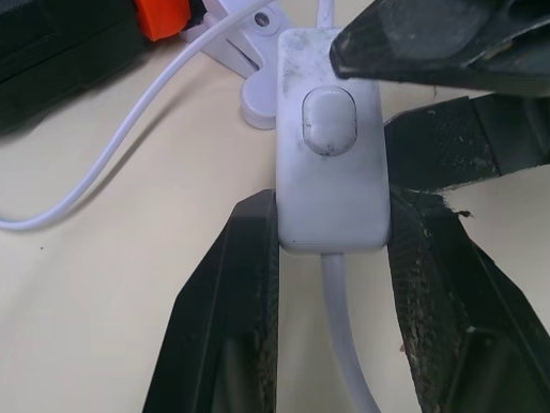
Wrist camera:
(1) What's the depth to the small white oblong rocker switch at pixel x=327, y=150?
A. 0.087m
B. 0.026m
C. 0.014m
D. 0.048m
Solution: A
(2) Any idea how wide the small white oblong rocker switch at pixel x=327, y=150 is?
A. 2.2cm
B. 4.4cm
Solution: A
